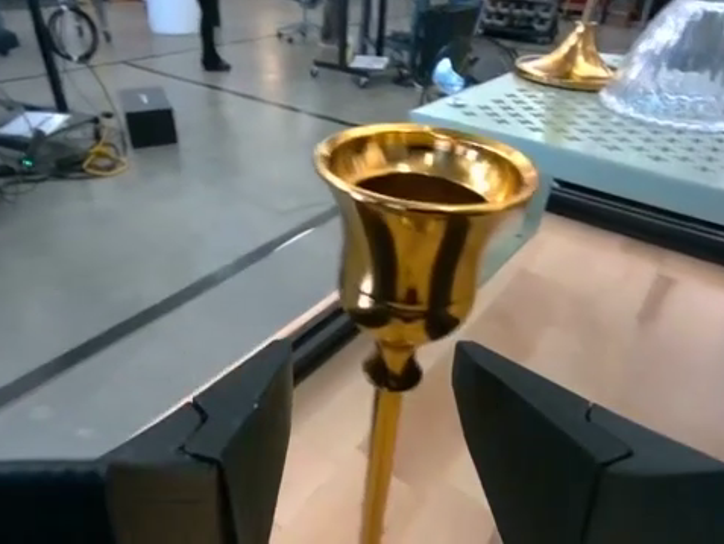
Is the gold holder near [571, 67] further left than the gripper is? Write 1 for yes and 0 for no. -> 0
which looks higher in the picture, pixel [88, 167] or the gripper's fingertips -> In the picture, pixel [88, 167] appears higher than the gripper's fingertips.
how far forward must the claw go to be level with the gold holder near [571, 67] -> It's 0.212 m.
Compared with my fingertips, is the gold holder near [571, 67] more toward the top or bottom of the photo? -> The gold holder near [571, 67] is closer to the top edge than the fingertips.
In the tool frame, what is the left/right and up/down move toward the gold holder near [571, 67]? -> It's 0.129 m right and 0.072 m up.
